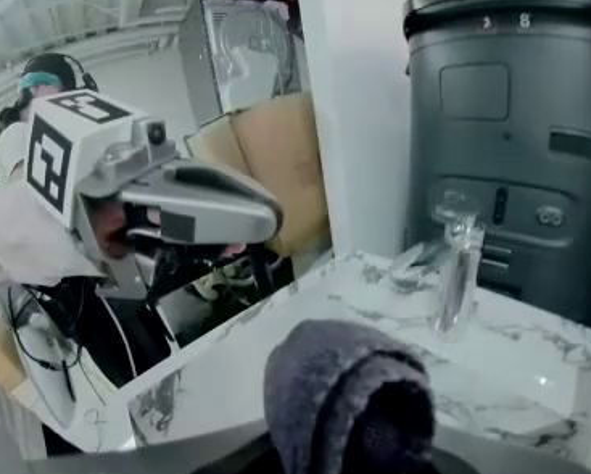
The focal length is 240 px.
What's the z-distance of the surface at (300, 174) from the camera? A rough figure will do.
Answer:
78 cm
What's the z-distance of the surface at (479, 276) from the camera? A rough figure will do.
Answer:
52 cm
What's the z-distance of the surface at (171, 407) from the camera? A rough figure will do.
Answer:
25 cm
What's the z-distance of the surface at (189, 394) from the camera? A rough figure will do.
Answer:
27 cm
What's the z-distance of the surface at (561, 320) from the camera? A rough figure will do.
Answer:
18 cm
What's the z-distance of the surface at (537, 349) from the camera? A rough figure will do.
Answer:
19 cm
